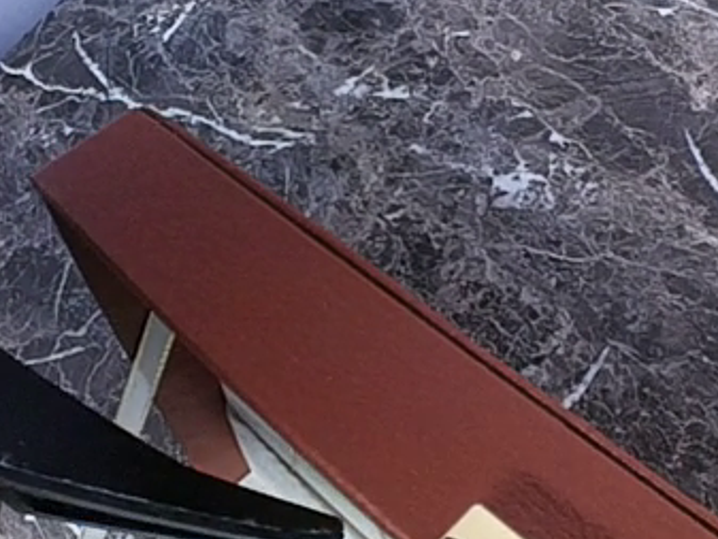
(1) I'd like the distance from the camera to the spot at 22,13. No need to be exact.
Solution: 56 centimeters
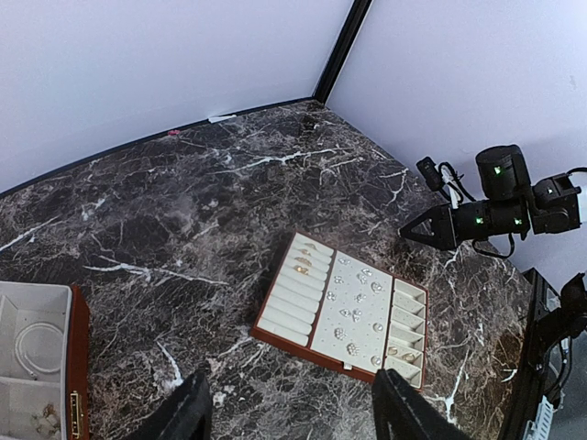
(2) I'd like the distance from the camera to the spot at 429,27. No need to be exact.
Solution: 57 centimeters
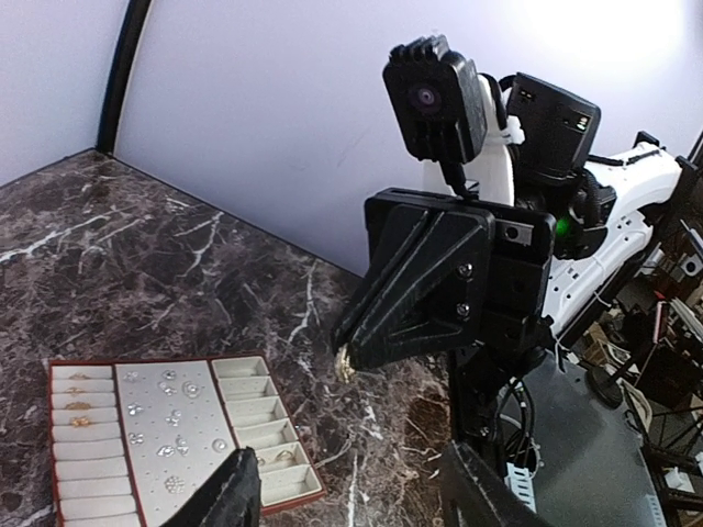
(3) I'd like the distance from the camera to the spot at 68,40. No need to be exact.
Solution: 41 centimeters
